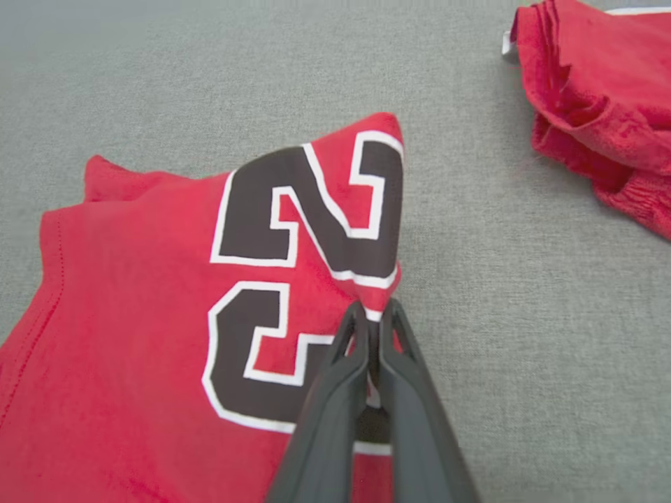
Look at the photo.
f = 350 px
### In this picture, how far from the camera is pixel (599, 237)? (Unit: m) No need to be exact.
0.16

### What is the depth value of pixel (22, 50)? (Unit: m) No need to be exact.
0.37

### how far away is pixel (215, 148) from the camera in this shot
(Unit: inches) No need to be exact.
9

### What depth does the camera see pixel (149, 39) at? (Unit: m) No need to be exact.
0.33

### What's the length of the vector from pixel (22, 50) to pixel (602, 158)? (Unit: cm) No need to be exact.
51

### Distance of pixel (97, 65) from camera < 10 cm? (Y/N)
N.

